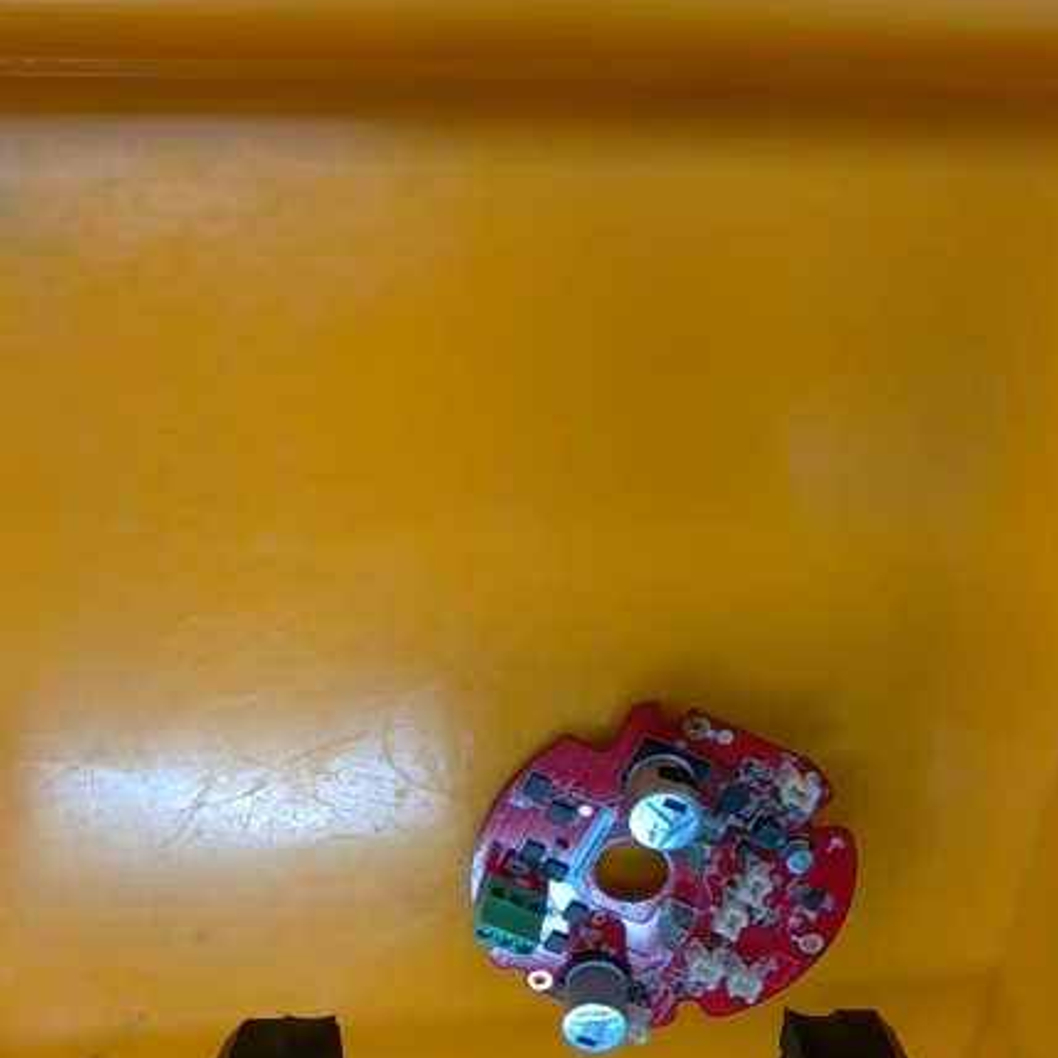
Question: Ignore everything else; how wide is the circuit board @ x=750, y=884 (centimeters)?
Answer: 8.7 centimetres

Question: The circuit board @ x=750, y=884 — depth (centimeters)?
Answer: 22.3 centimetres

